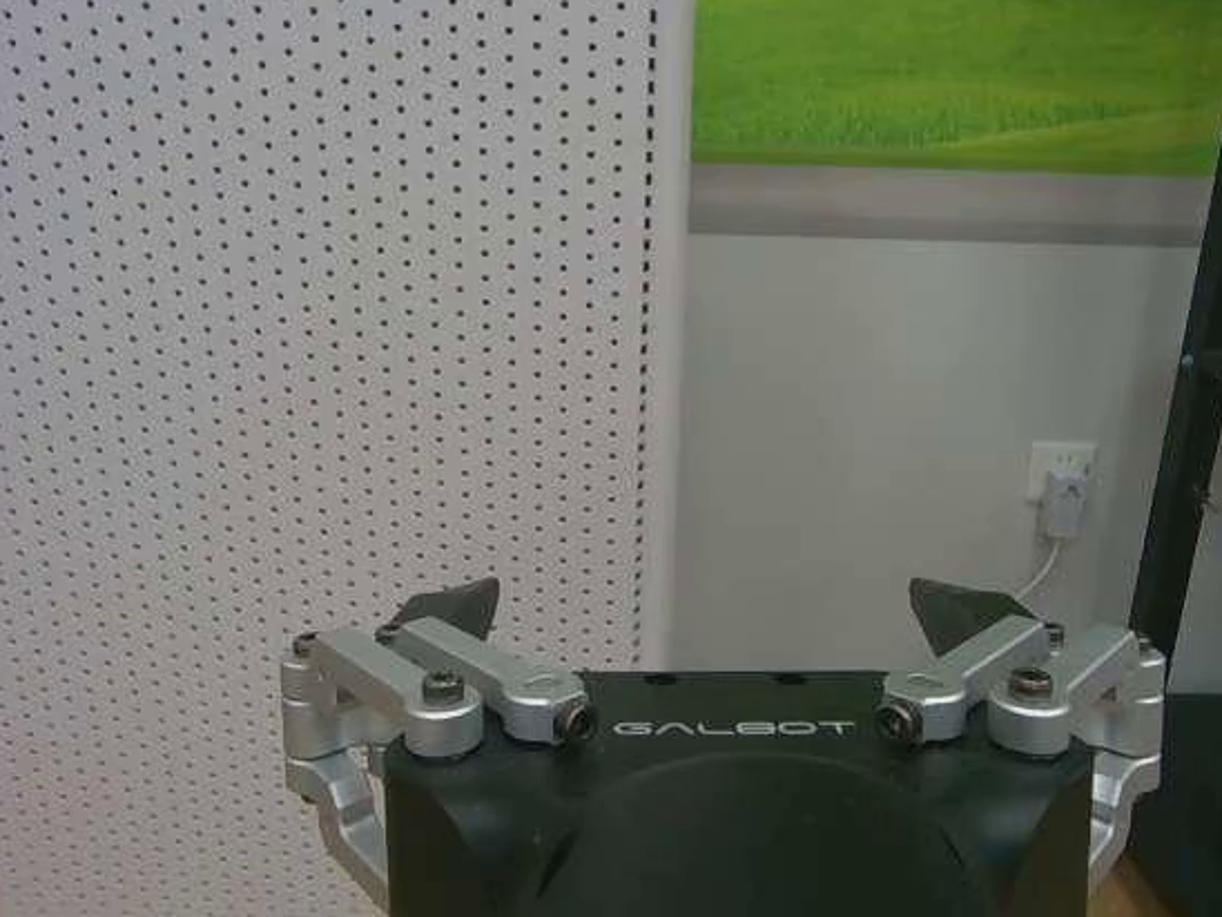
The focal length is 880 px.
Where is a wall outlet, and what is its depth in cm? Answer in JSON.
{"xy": [1051, 458], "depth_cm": 114.5}
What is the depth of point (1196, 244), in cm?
107.2
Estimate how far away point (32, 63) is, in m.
0.538
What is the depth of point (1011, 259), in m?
1.081
